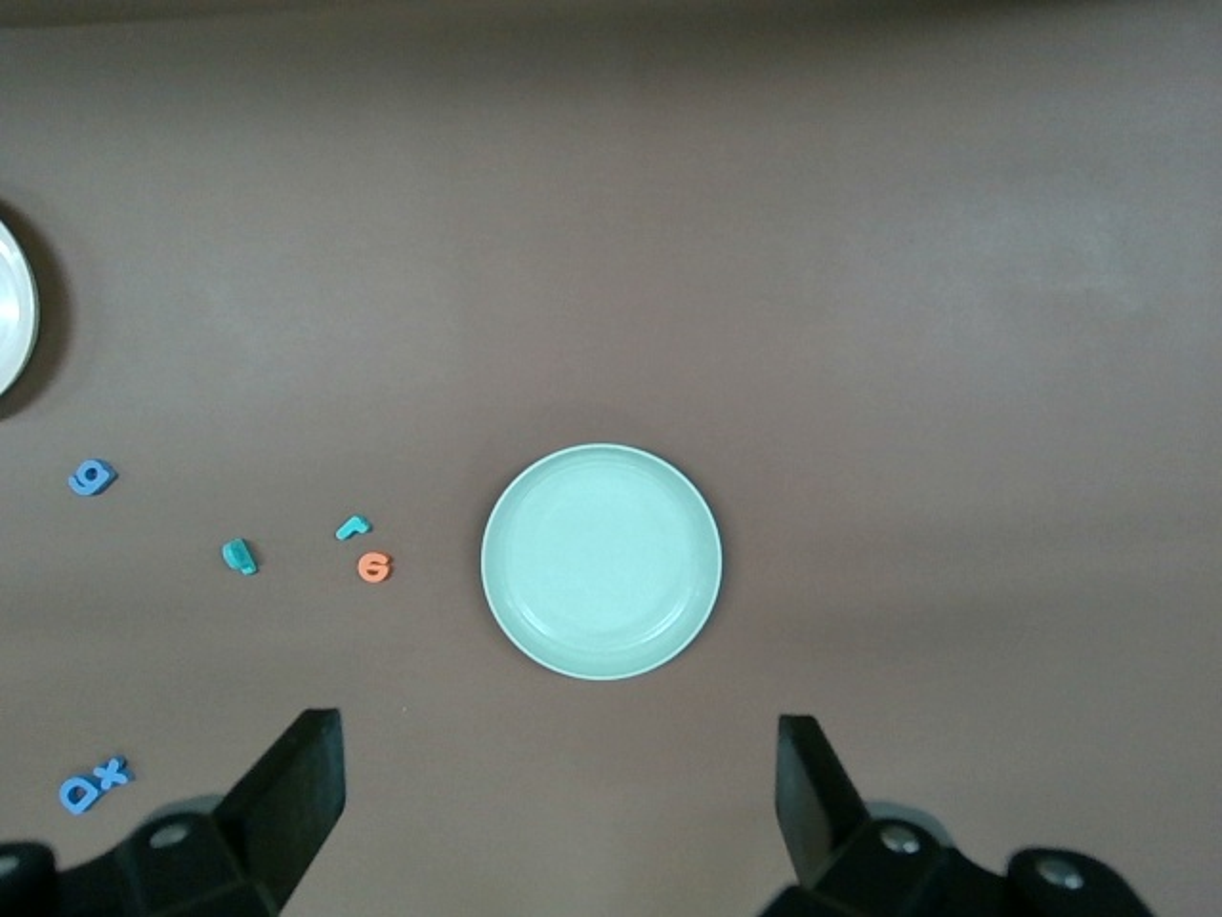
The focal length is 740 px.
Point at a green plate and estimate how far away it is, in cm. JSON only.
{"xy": [600, 539], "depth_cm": 62.9}
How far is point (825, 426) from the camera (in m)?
0.622
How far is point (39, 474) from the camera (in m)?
0.626
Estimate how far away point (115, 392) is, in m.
0.620
